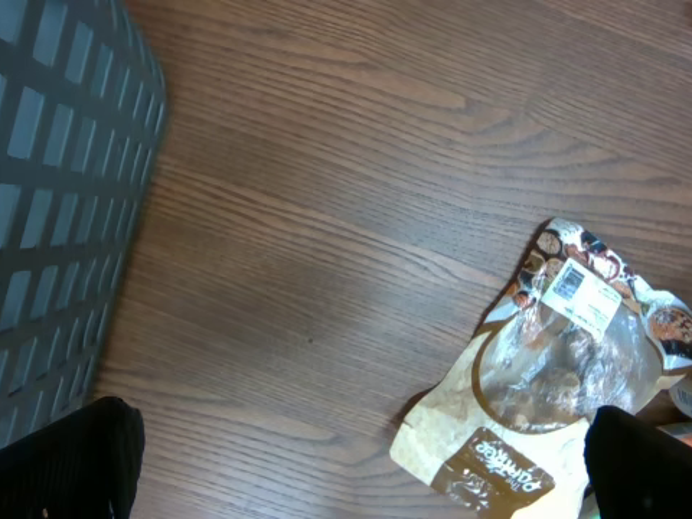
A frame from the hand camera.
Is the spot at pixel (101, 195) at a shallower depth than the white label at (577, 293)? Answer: Yes.
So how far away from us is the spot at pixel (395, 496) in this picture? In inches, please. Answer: 14.9
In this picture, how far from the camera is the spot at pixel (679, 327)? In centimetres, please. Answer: 33.9
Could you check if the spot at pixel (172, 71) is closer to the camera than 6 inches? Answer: No.
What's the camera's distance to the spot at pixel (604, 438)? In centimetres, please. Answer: 8.8
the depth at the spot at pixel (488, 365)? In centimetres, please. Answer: 36.0
